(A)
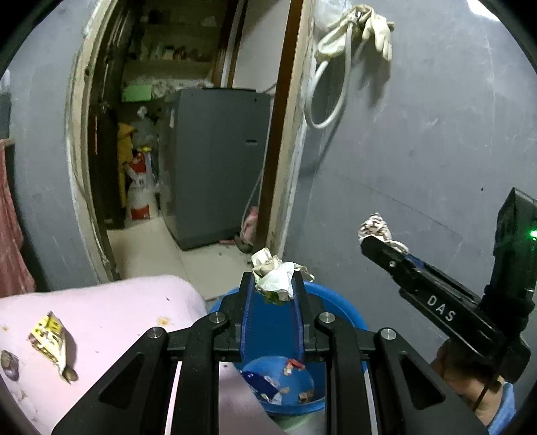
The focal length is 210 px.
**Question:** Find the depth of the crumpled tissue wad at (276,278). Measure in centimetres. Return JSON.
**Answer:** {"value_cm": 11.2}

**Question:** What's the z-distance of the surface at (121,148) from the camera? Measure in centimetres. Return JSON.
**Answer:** {"value_cm": 105.8}

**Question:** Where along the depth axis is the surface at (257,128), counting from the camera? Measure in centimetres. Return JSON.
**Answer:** {"value_cm": 101.0}

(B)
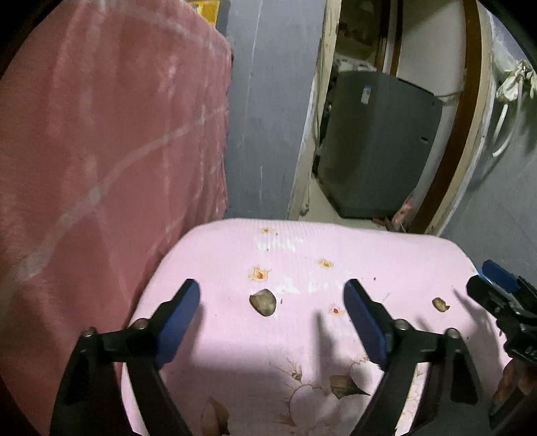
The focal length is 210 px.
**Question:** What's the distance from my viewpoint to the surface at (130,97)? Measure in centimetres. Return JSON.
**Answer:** {"value_cm": 8.8}

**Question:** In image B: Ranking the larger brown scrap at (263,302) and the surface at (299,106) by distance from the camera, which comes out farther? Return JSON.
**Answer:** {"value": "surface at (299,106)"}

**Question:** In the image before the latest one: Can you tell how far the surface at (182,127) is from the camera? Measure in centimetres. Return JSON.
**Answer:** {"value_cm": 77.0}

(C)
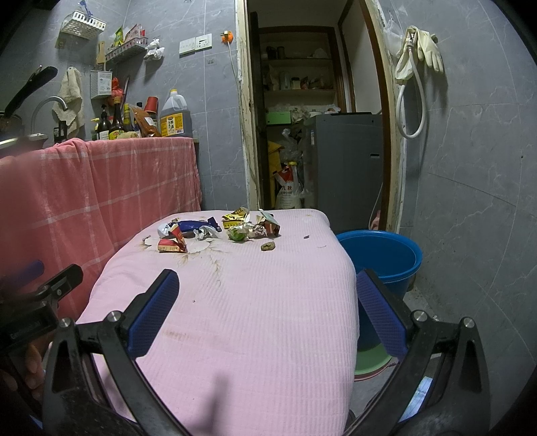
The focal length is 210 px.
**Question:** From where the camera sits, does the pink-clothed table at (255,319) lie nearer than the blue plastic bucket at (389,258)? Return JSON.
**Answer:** {"value": true}

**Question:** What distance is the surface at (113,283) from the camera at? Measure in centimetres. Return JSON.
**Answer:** {"value_cm": 25.8}

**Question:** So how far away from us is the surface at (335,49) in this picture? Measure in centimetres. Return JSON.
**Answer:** {"value_cm": 157.9}

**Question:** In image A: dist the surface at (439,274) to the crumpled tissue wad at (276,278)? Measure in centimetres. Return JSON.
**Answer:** {"value_cm": 16.8}

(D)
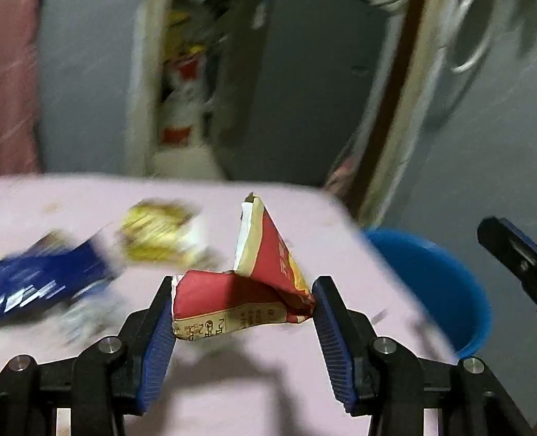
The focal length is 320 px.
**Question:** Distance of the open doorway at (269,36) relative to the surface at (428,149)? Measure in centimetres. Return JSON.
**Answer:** {"value_cm": 62.7}

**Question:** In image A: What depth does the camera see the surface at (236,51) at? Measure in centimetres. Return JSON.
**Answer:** {"value_cm": 123.7}

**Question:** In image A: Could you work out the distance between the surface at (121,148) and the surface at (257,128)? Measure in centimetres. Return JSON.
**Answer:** {"value_cm": 93.6}

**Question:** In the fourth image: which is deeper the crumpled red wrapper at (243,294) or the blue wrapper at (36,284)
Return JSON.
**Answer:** {"value": "blue wrapper"}

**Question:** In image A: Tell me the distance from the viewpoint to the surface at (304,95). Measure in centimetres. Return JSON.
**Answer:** {"value_cm": 63.3}

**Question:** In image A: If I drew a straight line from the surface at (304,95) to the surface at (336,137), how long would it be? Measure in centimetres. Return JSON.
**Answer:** {"value_cm": 19.4}

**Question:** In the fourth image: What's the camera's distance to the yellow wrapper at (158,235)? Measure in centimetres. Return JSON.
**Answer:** {"value_cm": 23.9}

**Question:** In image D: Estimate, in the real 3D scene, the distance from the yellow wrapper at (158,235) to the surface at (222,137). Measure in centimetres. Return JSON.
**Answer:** {"value_cm": 121.3}

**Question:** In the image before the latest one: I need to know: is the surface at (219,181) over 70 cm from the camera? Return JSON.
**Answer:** {"value": true}

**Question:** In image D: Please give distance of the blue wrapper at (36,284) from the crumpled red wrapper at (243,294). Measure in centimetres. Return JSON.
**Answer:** {"value_cm": 14.3}

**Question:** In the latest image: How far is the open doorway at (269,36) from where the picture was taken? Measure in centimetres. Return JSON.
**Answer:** {"value_cm": 90.9}

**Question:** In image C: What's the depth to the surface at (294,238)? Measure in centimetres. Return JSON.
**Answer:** {"value_cm": 37.5}

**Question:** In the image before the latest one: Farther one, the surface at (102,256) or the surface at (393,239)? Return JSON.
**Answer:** {"value": "surface at (393,239)"}

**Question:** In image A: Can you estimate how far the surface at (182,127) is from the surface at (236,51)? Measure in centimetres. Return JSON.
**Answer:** {"value_cm": 111.7}

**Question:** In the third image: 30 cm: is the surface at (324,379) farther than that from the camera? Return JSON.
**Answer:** {"value": false}

